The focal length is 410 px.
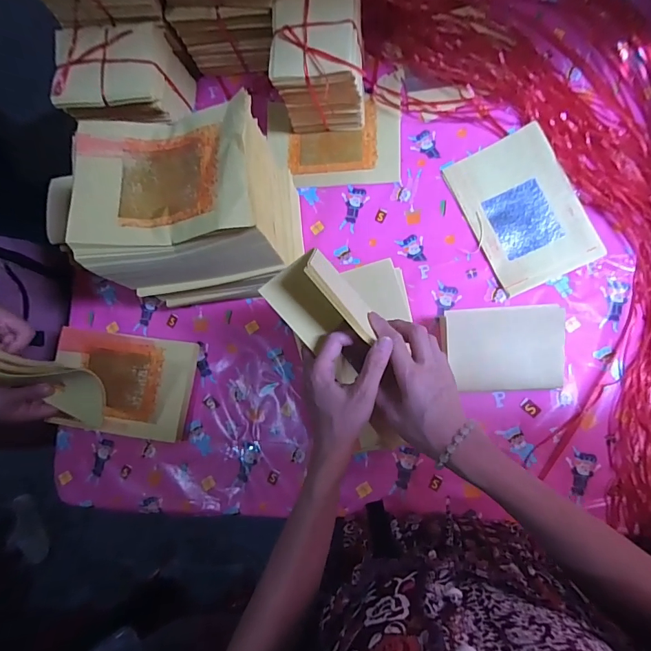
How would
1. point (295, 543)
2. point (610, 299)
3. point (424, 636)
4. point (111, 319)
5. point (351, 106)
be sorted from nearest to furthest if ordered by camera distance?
point (424, 636) → point (295, 543) → point (610, 299) → point (351, 106) → point (111, 319)

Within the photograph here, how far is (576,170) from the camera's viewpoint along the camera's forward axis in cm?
61.8

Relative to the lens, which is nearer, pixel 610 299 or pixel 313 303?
pixel 313 303

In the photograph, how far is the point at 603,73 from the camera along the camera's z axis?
644 millimetres

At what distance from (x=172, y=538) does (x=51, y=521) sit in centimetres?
44.6

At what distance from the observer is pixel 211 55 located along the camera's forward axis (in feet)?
2.420

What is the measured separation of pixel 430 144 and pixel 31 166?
1.211m

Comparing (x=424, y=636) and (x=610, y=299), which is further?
(x=610, y=299)

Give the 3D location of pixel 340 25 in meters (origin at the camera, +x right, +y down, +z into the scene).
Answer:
(0.024, -0.425, 0.603)

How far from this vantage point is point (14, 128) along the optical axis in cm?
122.4

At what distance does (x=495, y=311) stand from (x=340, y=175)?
34.8 centimetres

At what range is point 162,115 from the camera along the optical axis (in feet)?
2.278

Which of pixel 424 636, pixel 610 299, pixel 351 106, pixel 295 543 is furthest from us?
pixel 351 106

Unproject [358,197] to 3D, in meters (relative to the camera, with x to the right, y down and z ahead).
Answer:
(0.057, -0.212, 0.693)

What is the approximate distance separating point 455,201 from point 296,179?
0.269 metres

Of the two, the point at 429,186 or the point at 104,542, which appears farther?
the point at 104,542

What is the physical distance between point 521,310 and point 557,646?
1.338 feet

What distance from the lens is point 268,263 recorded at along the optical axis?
1.845ft

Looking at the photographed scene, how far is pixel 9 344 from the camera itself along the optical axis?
1.814 ft

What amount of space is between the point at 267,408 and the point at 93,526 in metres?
1.242

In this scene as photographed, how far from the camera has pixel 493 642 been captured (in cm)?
24.3

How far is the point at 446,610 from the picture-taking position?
271mm

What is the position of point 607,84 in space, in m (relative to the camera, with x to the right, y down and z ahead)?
(0.448, -0.382, 0.639)
